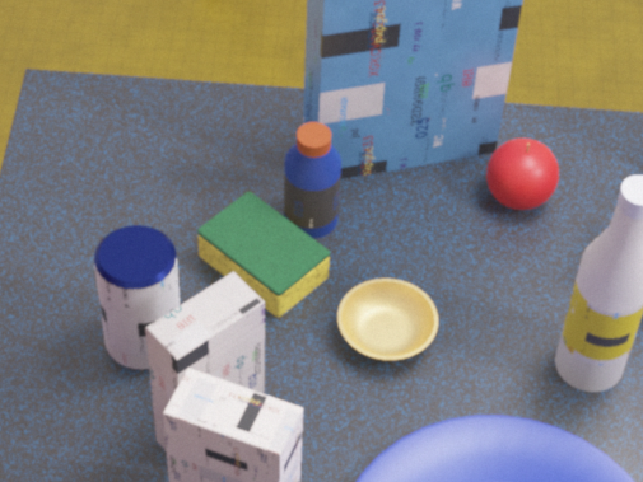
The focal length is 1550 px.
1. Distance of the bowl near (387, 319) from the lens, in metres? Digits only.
1.37
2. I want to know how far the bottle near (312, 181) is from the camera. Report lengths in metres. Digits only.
1.37
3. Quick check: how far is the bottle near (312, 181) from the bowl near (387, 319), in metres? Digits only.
0.14
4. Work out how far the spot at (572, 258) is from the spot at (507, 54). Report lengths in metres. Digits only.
0.20
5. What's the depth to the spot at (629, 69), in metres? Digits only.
2.67
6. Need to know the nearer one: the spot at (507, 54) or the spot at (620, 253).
spot at (620, 253)
